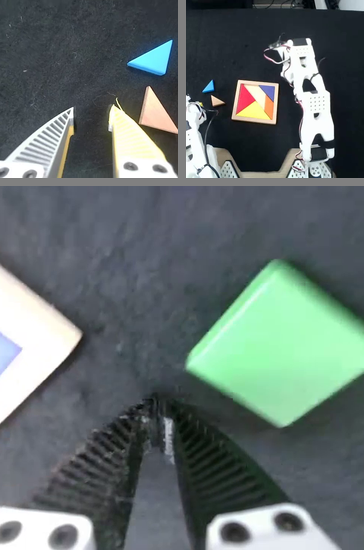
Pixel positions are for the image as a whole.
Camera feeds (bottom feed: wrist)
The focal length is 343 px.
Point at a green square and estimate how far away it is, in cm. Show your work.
Location: (286, 341)
Edges: (248, 407), (331, 299)
Size in pixels = √((331 − 248)² + (407 − 299)²) = 136 px
Actual size ≈ 3.9 cm
Depth = focal length × actual size ÷ size in pixels = 343 × 3.9 ÷ 136 = 9.8 cm
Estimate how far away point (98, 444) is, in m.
0.10
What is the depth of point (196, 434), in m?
0.11
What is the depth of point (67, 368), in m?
0.12
